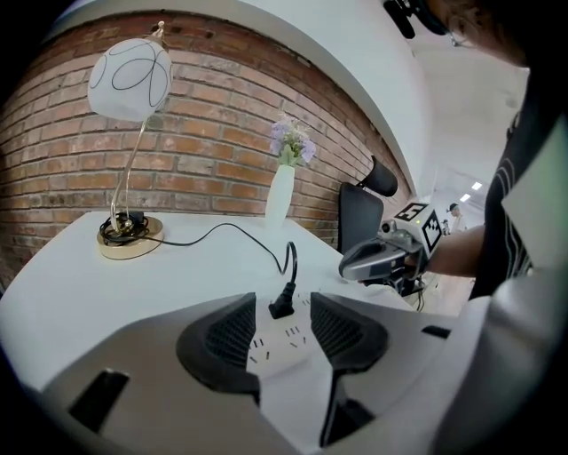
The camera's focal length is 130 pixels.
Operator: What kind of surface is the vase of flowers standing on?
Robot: It is standing on a smooth white tabletop.
Operator: How far does the plug at (282, 306) lie from the point of view of this shot? Round it.
Robot: approx. 14 cm
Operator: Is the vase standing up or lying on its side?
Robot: Standing upright
Operator: How far do you reckon the plug at (282, 306) is from the brick wall at (205, 143)? Round it.
Robot: approx. 47 cm
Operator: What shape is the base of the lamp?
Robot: The lamp's base is round, like a flat disc.
Operator: Order pixel (248, 235) and pixel (253, 191) by distance to the camera: which is closest?
Robot: pixel (248, 235)
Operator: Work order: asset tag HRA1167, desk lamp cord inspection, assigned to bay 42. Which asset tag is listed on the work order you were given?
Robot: HRA1167
Operator: Is the distance from the camera to the brick wall at (205, 143) greater than the distance to pixel (194, 202)?
Robot: no
